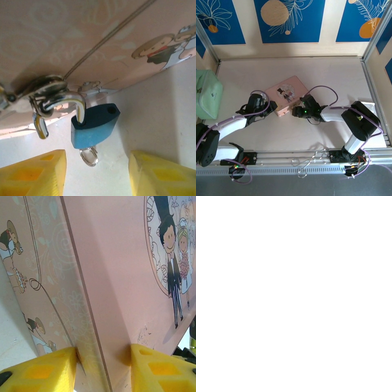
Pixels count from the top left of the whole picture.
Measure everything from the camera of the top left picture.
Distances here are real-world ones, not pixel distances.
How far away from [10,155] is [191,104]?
0.18 meters

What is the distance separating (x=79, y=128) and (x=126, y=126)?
3.5 centimetres

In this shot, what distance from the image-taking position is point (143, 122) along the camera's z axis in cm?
9.3

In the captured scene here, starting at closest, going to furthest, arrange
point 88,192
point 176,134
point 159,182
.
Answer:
point 159,182 → point 176,134 → point 88,192

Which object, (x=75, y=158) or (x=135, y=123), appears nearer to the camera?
(x=135, y=123)

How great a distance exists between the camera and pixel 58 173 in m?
0.08

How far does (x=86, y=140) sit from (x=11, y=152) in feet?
0.45

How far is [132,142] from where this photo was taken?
0.319ft

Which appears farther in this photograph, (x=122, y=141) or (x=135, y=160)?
(x=122, y=141)

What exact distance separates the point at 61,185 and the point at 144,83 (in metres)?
0.07

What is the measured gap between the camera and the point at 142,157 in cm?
8.2

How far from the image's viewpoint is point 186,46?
6.2 centimetres

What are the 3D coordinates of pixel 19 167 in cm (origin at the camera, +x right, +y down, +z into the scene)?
(-3.4, 3.0, 7.0)

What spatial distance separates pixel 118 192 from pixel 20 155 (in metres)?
0.12

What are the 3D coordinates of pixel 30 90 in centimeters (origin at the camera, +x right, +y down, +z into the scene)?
(-2.0, -0.2, 5.0)

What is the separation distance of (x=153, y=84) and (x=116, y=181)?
0.06m

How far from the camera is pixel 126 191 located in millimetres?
99

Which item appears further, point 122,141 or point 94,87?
point 122,141

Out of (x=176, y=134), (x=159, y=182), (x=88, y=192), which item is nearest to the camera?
(x=159, y=182)

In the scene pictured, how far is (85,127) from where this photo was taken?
0.08m

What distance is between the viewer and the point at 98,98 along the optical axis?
0.10 meters

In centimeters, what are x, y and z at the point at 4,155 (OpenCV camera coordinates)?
(-10.8, 6.7, 18.8)

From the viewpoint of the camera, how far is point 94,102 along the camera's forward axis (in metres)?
0.11
